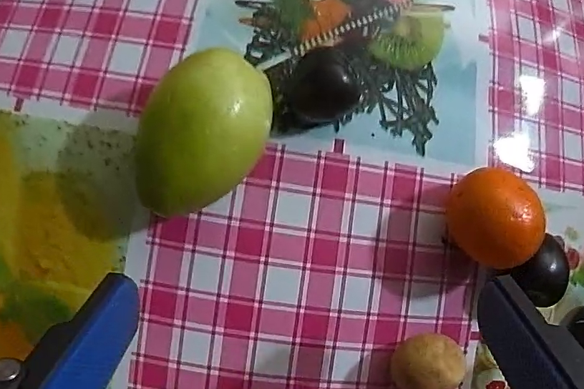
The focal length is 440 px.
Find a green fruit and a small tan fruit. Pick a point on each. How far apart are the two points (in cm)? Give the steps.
Green fruit: pixel (205, 124), depth ≈ 11.9 cm
Small tan fruit: pixel (427, 366), depth ≈ 12.6 cm
Offset across the image ≈ 10.2 cm
Depth offset = 12.6 - 11.9 = 0.7 cm
Total distance = √(offset across the image² + depth offset²) = √(10.2² + 0.7²) = 10.2 cm
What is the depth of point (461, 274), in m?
0.16
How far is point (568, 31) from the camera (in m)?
0.19
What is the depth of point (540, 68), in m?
0.18
